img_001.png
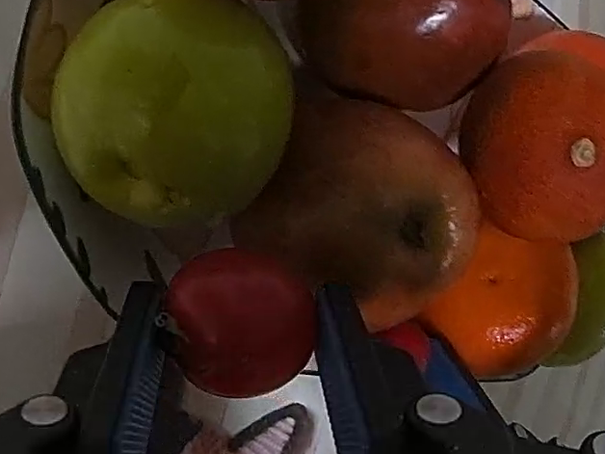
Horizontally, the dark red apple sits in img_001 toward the right.
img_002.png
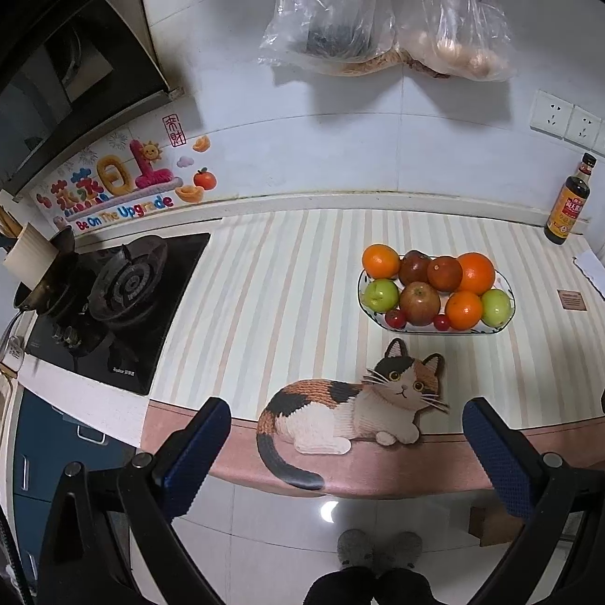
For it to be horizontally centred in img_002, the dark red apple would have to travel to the left.
